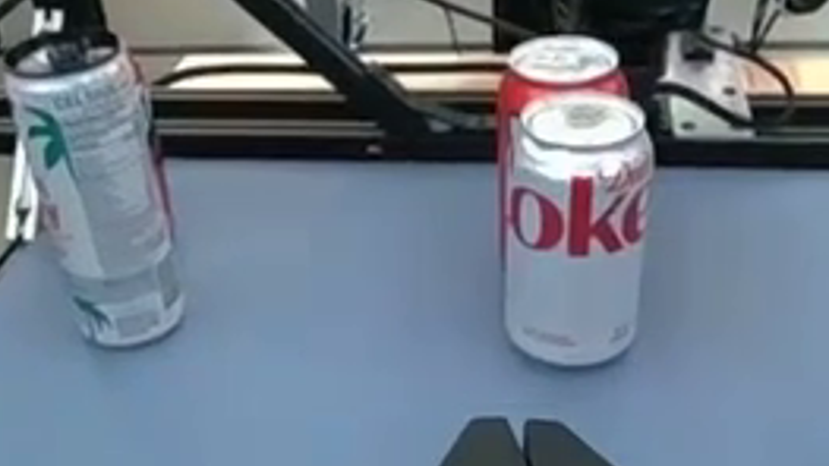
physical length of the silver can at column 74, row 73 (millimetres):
158
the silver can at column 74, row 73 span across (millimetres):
59
